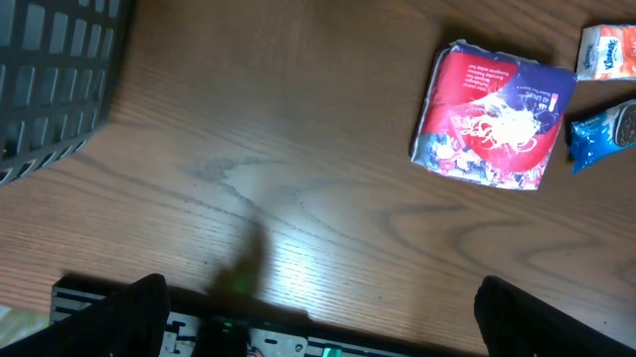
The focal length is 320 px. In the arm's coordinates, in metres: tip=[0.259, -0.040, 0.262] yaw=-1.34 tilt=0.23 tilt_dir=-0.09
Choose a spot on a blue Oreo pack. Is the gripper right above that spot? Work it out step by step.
Blue Oreo pack: at (603, 135)
Going straight down, the gripper lands at: (300, 152)
Error right in the picture ≈ 0.330 m
Error up in the picture ≈ 0.025 m
Picture right, in the arm's axes = (cos(yaw), sin(yaw)) = (cos(-1.34), sin(-1.34)) = (0.229, -0.973)
Picture up, in the arm's axes = (-sin(yaw), cos(yaw)) = (0.973, 0.229)
Move = error right × picture right + error up × picture up = 0.330 × (0.229, -0.973) + 0.025 × (0.973, 0.229) = (0.100, -0.315) m
New position = tip + move = (0.259, -0.040) + (0.100, -0.315) = (0.359, -0.355) m
Length of the move = √(0.100² + (-0.315)²) = 0.330 m
Lined up (within 0.02 m)? 0.330 ≥ 0.02, so no
